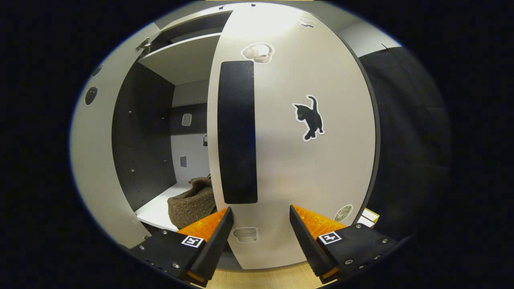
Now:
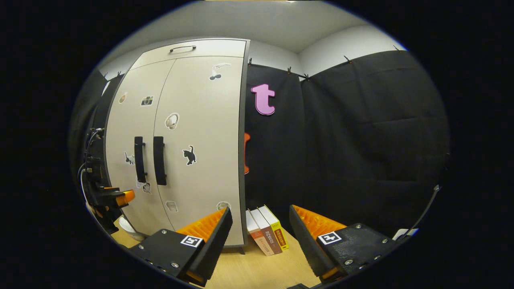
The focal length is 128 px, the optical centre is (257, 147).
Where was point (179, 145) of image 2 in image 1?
[286, 94]
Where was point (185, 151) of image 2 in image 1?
[303, 108]
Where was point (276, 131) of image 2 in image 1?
hidden
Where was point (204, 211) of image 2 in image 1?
hidden
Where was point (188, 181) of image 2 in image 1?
[306, 178]
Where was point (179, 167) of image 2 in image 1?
[288, 147]
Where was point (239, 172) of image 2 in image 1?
[375, 153]
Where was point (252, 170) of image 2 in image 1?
hidden
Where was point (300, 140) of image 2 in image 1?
hidden
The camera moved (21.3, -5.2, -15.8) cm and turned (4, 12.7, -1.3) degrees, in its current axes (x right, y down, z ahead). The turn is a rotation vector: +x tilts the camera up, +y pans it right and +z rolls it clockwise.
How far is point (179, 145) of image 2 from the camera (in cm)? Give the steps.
Match in image 1: (286, 94)
Lens distortion: too large to triangulate
Estimated depth ≈ 29.5 cm
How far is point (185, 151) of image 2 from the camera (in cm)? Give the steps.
Match in image 1: (303, 108)
Lens distortion: too large to triangulate
Estimated depth ≈ 30.1 cm
